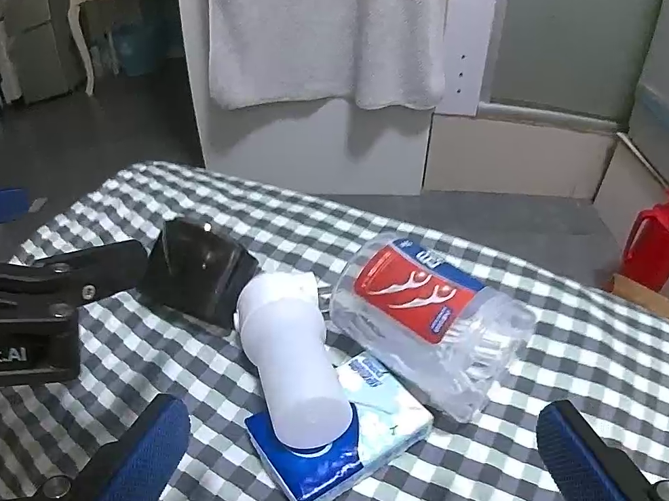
For the red label at x=397, y=284, the width is 1.2 inches.
The container at x=434, y=324 is roughly 2.2 inches across.
In real life, the red label at x=397, y=284 is about 1.9 inches long.
The span of the container at x=434, y=324 along its longest direction is 3.4 inches.
